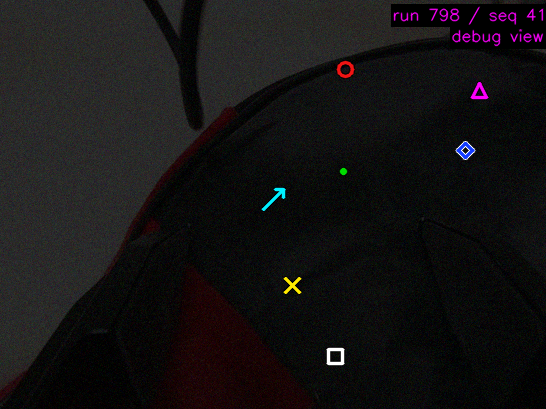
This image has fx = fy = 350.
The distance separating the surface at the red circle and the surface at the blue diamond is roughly 5 centimetres.
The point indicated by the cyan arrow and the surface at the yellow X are 3 centimetres apart.
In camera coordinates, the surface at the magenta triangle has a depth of 14 centimetres.
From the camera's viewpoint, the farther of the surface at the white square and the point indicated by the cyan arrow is the point indicated by the cyan arrow.
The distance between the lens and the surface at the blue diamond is 13 centimetres.
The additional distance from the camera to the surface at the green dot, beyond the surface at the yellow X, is 2 centimetres.
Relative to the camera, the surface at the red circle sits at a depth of 13 centimetres.
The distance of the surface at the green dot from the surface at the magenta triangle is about 7 centimetres.
